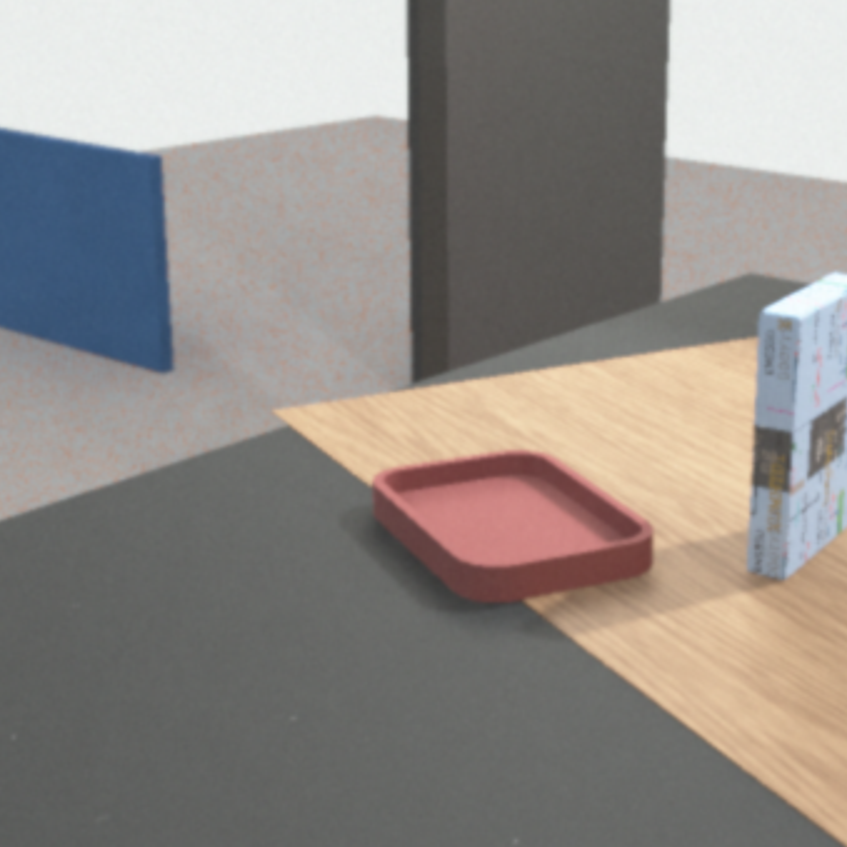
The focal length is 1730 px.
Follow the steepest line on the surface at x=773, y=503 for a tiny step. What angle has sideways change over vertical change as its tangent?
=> 0°
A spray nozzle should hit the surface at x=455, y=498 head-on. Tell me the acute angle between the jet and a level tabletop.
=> 89°
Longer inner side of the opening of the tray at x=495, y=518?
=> 8.5 cm
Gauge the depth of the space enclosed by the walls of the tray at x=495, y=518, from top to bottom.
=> 0.8 cm
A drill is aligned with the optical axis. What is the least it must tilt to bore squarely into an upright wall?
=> 18°
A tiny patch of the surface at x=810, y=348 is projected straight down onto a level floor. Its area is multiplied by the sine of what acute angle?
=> 0°
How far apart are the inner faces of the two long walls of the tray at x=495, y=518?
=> 5.8 cm
